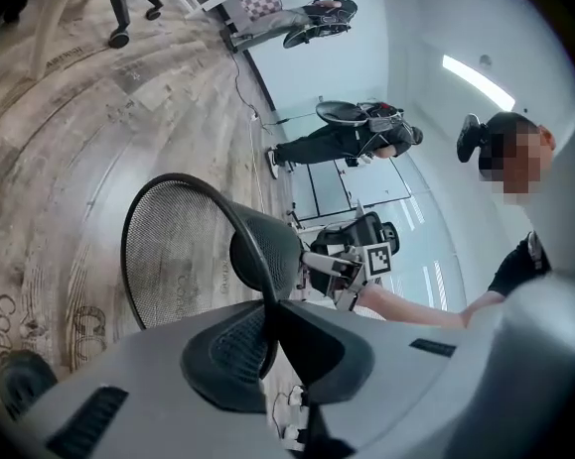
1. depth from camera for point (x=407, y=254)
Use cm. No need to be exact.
It's about 185 centimeters away.
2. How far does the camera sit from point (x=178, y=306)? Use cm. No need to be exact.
Roughly 32 centimeters from the viewpoint.
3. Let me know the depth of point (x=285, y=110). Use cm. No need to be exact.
Its depth is about 262 centimeters.
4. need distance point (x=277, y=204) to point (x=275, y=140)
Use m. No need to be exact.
approx 1.31 meters
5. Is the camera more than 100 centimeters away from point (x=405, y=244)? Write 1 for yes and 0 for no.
1
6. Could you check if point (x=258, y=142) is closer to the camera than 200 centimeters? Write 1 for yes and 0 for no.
1
